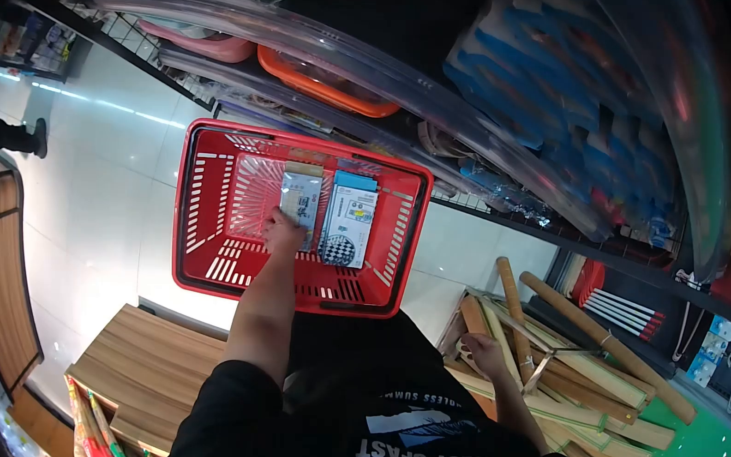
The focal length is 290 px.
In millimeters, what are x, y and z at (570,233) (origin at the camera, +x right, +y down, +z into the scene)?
(421, 10, 475)

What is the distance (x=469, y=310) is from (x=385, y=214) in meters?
0.99

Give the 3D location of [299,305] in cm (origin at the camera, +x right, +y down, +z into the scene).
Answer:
(-13.1, 15.3, 54.1)

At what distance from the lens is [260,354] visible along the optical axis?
11.32 inches

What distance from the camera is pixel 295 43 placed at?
0.22 meters

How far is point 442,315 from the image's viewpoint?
5.029 ft

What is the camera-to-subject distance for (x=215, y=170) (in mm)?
547

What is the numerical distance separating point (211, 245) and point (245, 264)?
3.77 inches

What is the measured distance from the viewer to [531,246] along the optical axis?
1818mm

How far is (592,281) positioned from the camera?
137.2 cm

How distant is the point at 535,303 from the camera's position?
1.58 metres

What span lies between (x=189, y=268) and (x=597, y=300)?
6.756 feet

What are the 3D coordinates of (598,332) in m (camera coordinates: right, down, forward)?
(1.162, 0.529, 0.993)

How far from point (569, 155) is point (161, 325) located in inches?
52.44

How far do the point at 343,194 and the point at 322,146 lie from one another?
195 mm

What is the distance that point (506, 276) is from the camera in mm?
1420

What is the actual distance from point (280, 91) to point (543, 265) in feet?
6.27

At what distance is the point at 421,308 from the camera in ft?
4.92
